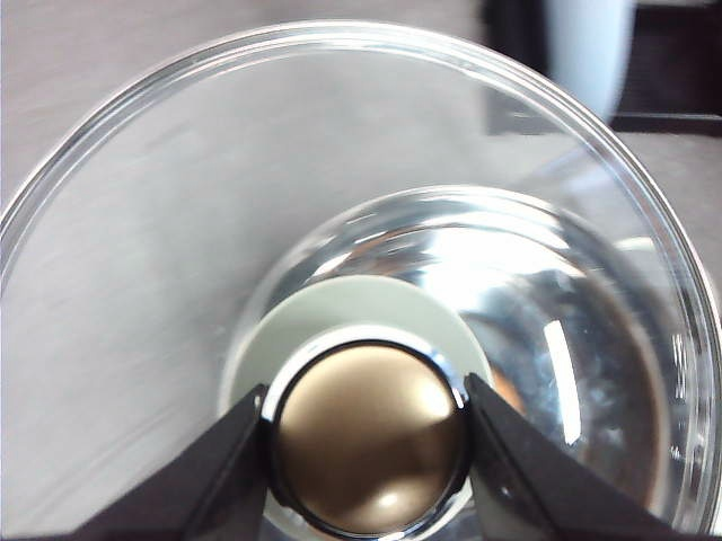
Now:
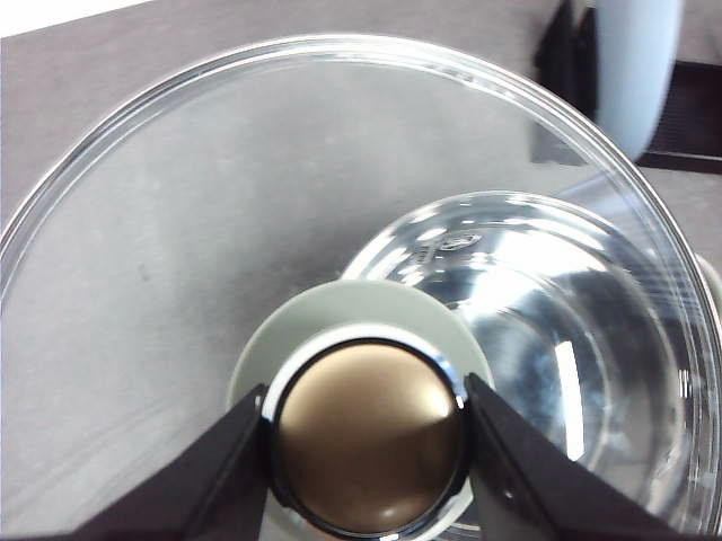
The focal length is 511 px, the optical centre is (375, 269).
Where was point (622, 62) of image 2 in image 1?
[573, 11]
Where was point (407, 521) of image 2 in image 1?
moved
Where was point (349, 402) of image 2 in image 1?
moved
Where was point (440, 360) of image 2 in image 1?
moved
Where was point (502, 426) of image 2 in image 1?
on the gripper
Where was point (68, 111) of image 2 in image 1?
out of view
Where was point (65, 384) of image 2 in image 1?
out of view
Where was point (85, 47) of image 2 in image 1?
out of view
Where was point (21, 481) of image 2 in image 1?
out of view
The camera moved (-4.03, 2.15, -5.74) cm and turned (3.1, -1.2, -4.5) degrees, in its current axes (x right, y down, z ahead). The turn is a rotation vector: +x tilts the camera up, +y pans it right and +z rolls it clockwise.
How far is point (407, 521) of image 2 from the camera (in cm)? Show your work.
Same point in image 1: it moved, so can't triangulate
Depth: about 10.4 cm
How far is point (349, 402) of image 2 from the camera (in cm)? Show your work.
Same point in image 1: it moved, so can't triangulate
Depth: about 10.6 cm
